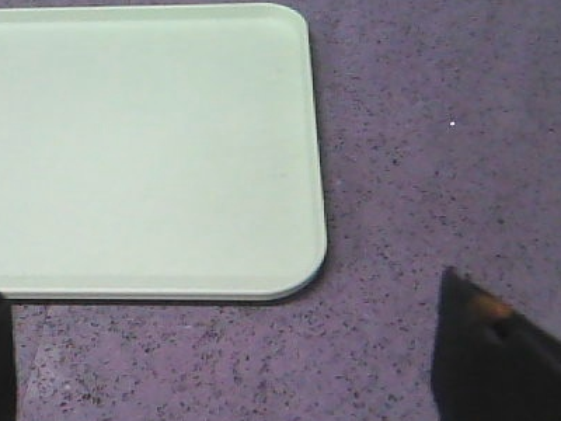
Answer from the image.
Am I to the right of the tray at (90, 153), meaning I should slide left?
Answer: Yep
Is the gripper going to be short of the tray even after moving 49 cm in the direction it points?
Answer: Nope
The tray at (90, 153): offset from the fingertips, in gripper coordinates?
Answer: 7.7 cm to the left, 8.0 cm down, 30.1 cm forward
